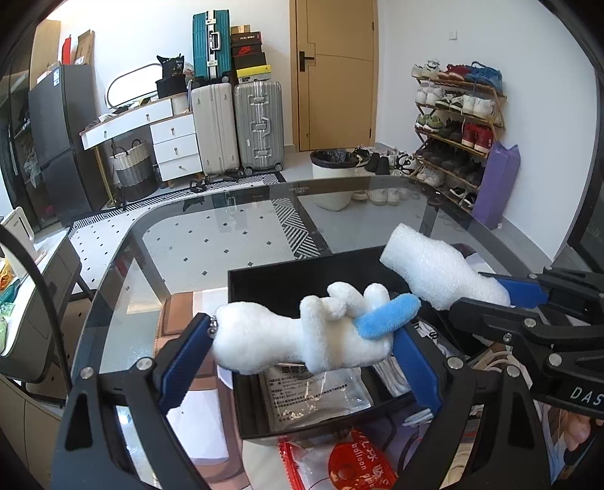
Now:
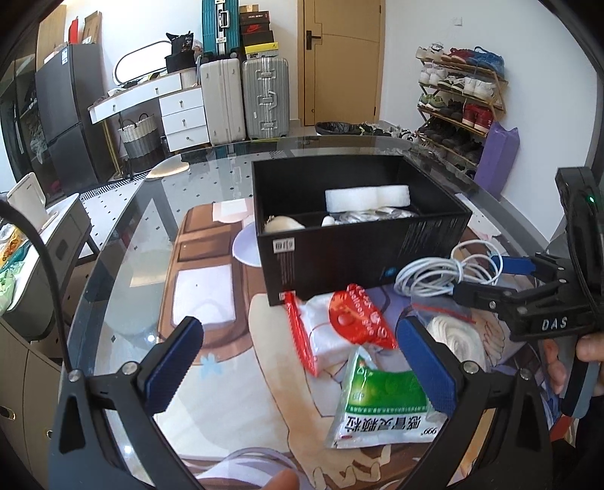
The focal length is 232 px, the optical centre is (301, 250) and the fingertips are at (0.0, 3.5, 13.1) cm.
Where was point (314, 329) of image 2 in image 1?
[312, 486]
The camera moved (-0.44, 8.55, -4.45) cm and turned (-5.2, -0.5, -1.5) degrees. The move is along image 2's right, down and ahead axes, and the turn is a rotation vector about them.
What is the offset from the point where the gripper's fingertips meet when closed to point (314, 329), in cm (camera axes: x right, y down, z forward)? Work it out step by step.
Match in image 1: (312, 486)
Lens distortion: too large to triangulate
Depth by eye ≈ 14.2 cm
Right of the camera ≈ 0.8 cm
Down from the camera ≈ 5.0 cm
From the fingertips = (right, down, depth) - fingertips = (0.8, 5.0, 14.2) - (0.0, 3.5, 13.1) = (0.8, 1.5, 1.1) cm
Would the fingertips close on that exact spot? maybe
